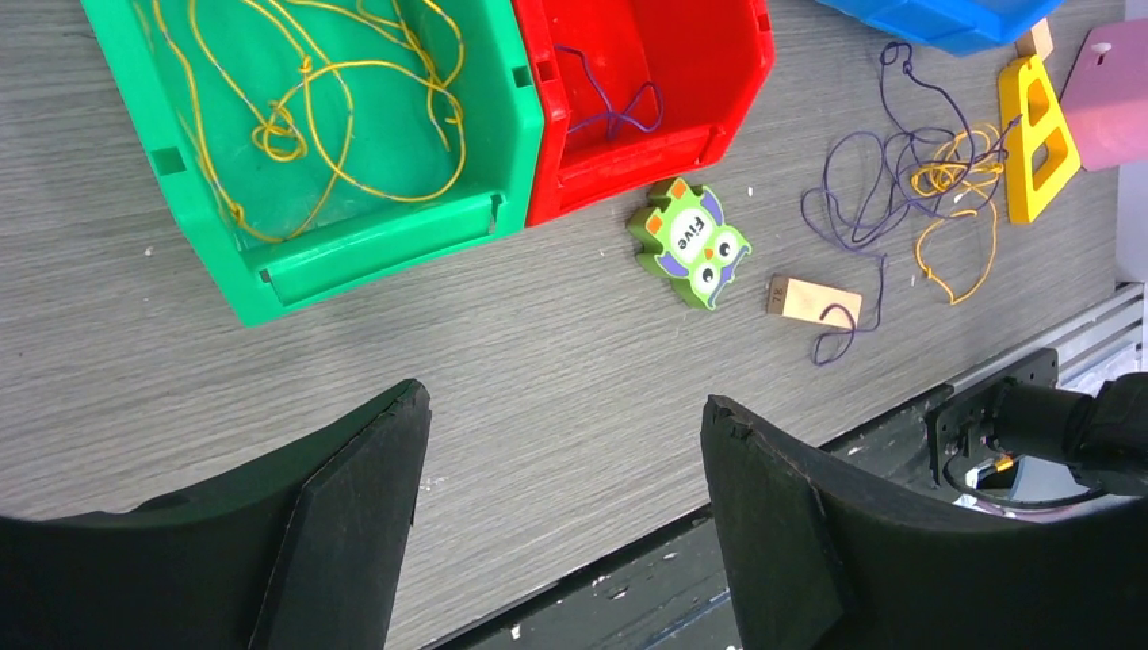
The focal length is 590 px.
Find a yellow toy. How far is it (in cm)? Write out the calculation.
Position in the image: (1034, 186)
Edges: (1034, 55), (1046, 207)
Span in pixels = sqrt((1046 - 1034)^2 + (207 - 55)^2) = 152 px
Actual span ≈ 12.7 cm
Depth = focal length * actual span / span in pixels = 590 * 12.7 / 152 = 49.3 cm
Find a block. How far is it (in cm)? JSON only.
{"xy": [803, 298], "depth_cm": 38.0}
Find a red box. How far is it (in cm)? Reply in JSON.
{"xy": [691, 46], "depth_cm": 28.7}
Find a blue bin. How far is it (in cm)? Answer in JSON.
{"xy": [959, 26], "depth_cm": 36.3}
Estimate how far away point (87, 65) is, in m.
0.21
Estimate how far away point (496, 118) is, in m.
0.22
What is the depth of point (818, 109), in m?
0.39
